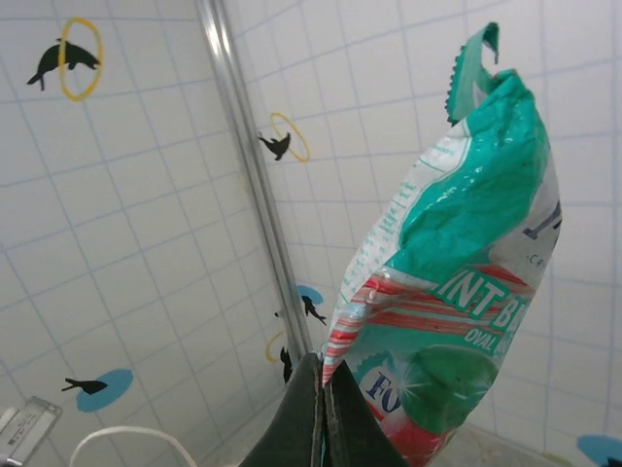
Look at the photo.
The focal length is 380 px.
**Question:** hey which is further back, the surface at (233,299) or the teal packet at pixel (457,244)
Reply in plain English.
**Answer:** The surface at (233,299) is the more distant one.

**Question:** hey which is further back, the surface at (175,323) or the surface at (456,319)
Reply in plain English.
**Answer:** The surface at (175,323) is the more distant one.

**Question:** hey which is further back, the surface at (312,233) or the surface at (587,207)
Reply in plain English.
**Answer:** The surface at (312,233) is the more distant one.

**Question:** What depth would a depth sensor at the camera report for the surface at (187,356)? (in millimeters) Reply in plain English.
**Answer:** I'd estimate 685 mm.

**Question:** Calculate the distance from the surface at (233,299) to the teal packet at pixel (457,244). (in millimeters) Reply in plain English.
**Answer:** 707 mm or so.

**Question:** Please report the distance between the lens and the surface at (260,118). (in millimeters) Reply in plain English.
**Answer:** 696 mm, roughly.

